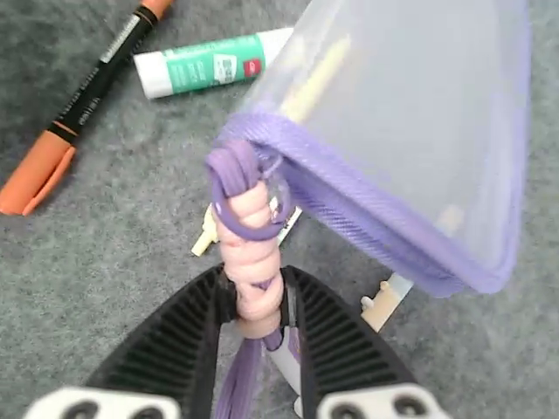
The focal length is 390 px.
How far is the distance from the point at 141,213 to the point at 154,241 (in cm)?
1.5

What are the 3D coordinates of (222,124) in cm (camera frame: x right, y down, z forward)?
(-3.5, -4.6, 21.1)

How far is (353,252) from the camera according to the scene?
222 millimetres

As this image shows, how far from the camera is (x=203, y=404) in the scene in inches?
3.34

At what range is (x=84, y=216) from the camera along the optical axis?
192 mm

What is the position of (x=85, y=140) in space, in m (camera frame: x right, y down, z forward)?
(-0.100, -0.034, 0.194)

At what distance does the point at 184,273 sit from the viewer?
201 millimetres

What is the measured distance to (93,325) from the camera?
188mm

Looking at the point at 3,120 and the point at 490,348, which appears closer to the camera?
the point at 3,120

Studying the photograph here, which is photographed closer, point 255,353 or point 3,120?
point 255,353

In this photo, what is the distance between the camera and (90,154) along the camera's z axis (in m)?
0.194

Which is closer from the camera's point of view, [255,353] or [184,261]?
[255,353]

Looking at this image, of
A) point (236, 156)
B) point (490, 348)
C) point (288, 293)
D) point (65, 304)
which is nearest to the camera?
point (236, 156)

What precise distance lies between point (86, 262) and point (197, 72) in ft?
0.349

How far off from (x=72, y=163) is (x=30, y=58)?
5.5 cm

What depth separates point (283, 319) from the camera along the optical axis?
4.63 inches

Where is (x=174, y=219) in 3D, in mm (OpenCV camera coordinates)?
(-58, 5, 202)

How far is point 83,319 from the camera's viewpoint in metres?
0.188

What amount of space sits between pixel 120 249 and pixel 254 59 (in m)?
0.116

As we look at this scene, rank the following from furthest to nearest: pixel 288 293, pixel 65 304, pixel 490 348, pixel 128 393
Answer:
pixel 490 348
pixel 65 304
pixel 288 293
pixel 128 393

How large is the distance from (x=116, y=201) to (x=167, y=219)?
2.6 cm

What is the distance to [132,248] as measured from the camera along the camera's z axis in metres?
0.196

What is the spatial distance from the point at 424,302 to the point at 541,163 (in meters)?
0.125
